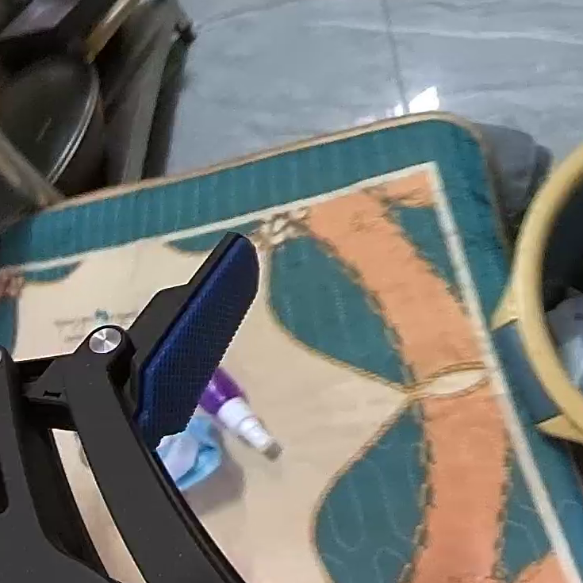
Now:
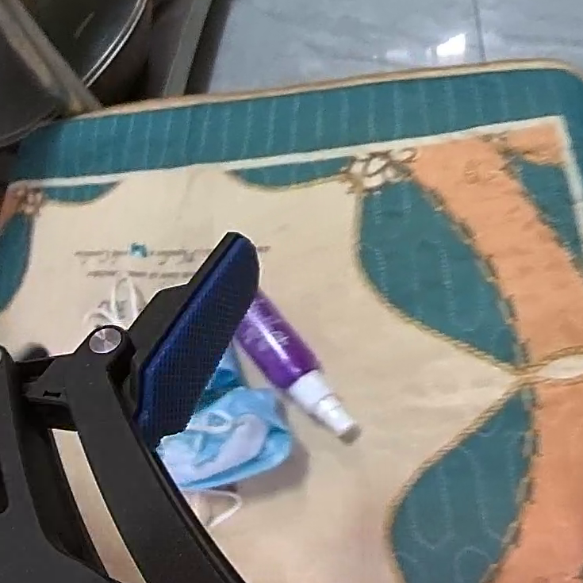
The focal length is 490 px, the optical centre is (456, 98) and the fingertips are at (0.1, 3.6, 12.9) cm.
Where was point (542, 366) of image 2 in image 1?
[428, 383]
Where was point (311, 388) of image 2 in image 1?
[234, 411]
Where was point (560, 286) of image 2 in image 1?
[438, 312]
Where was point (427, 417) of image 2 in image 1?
[333, 434]
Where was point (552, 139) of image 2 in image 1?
[425, 184]
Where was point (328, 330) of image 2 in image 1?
[248, 364]
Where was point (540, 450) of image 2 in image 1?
[434, 459]
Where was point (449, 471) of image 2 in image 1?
[357, 480]
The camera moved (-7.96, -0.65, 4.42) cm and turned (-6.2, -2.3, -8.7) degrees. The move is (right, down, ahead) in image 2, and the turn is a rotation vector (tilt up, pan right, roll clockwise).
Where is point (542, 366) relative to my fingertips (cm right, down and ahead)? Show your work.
Same point in image 1: (428, 383)
Lens distortion: too large to triangulate
Depth ≈ 24.3 cm
Right of the camera ≈ 4.8 cm
Down from the camera ≈ 15.0 cm
Offset = (right, down, depth) - fingertips = (4.8, 15.0, 24.3) - (0.1, 3.6, 12.9) = (4.7, 11.4, 11.4) cm
Between the fingers? no
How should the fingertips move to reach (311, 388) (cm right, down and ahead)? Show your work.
Same point in image 1: (234, 411)
Lens distortion: too large to triangulate
Depth ≈ 22.0 cm
Right of the camera ≈ -7.8 cm
Down from the camera ≈ 15.5 cm
Offset = (right, down, depth) - fingertips = (-7.8, 15.5, 22.0) - (0.1, 3.6, 12.9) = (-7.9, 11.9, 9.1) cm
Between the fingers? no
